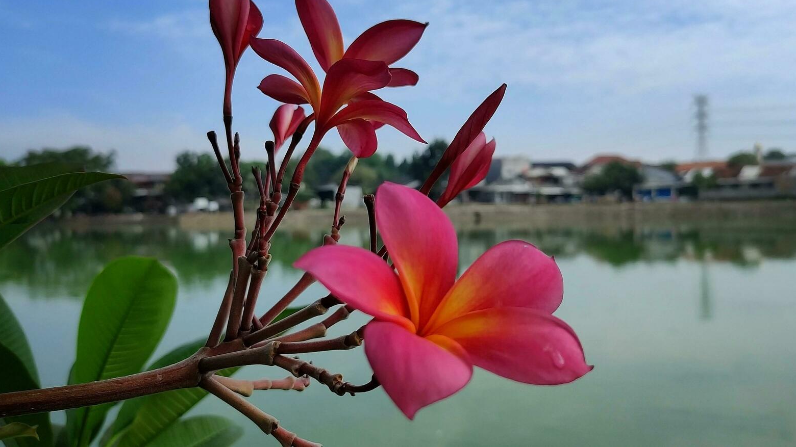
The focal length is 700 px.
[INFO] deeper object, the pink frangipani flower at (448, 307) vs the brown branch at (264, 384): the brown branch
[INFO] the pink petal at (520, 344) camera range: 17.6cm
[INFO] the pink frangipani flower at (448, 307) ↔ the spot at (538, 344) distance: 2.9cm
[INFO] depth of the spot at (538, 344): 17.5cm
